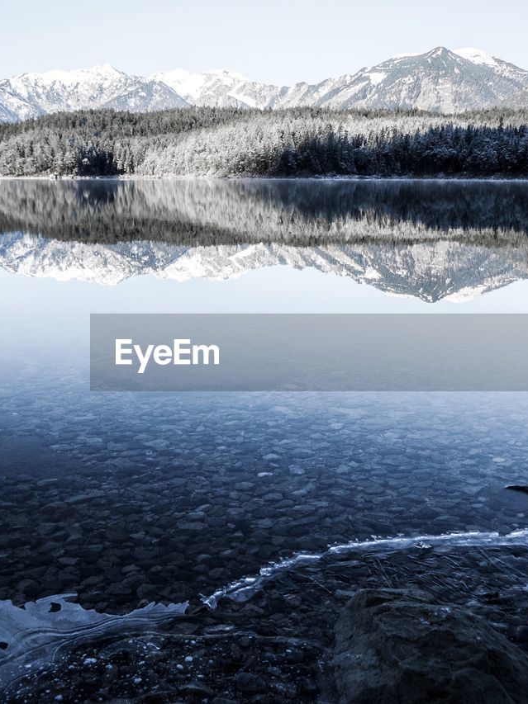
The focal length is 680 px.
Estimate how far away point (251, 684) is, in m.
6.18
